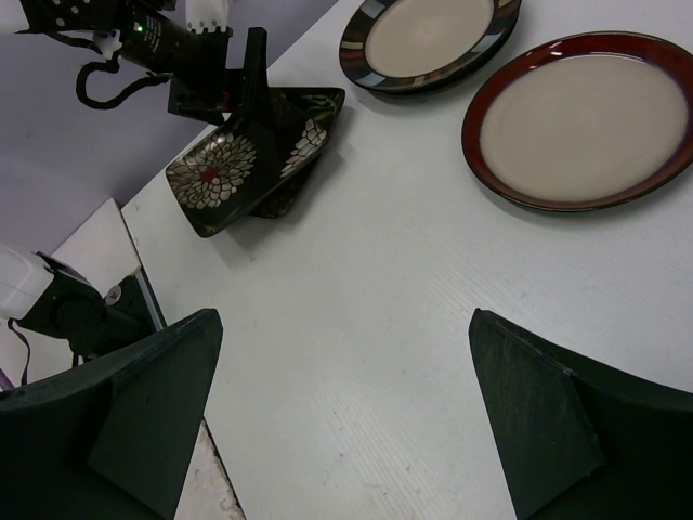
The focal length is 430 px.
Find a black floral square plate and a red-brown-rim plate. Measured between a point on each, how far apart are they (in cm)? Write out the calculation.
Black floral square plate: pixel (251, 168), depth ≈ 53.5 cm
Red-brown-rim plate: pixel (661, 53), depth ≈ 37.6 cm
Difference in the image plane ≈ 40.4 cm
Depth difference = 53.5 − 37.6 = 15.9 cm
Distance = √(difference in the image plane² + depth difference²) = √(40.4² + 15.9²) = 43.4 cm
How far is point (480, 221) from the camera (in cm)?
40.1
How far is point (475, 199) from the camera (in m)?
0.412
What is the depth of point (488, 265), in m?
0.378
